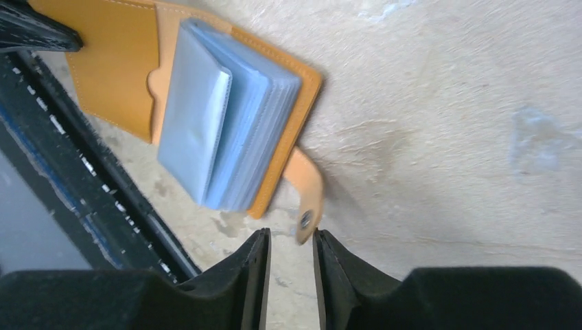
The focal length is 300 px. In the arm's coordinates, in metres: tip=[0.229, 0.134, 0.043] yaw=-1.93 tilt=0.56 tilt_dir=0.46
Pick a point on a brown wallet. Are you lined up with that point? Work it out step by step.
Brown wallet: at (120, 67)
Spot straight below the gripper: (300, 230)
Offset right in the picture ~ -0.127 m
Offset up in the picture ~ 0.078 m
Picture right, in the arm's axes = (cos(yaw), sin(yaw)) = (cos(-1.93), sin(-1.93)) = (-0.352, -0.936)
Picture up, in the arm's axes = (-sin(yaw), cos(yaw)) = (0.936, -0.352)
Move = offset right * picture right + offset up * picture up = -0.127 * (-0.352, -0.936) + 0.078 * (0.936, -0.352) = (0.118, 0.091) m
Target = tip + move = (0.229, 0.134) + (0.118, 0.091) = (0.347, 0.225) m
Distance to move = sqrt(0.118**2 + 0.091**2) = 0.149 m
Lined up (within 0.02 m)? 0.149 >= 0.02, so no
